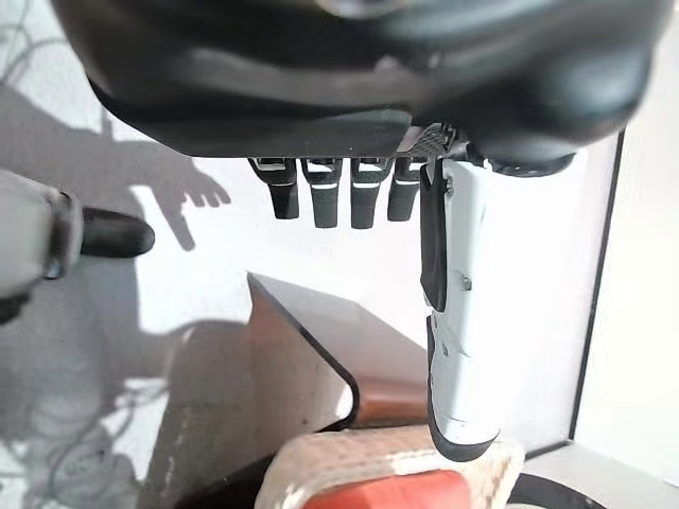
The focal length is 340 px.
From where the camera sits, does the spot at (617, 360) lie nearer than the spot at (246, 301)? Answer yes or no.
no

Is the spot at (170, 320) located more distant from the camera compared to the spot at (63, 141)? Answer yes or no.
yes

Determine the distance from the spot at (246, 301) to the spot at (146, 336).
roughly 15.3 centimeters

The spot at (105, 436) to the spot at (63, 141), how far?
roughly 39.7 centimeters

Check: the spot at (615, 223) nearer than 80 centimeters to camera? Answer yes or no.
no

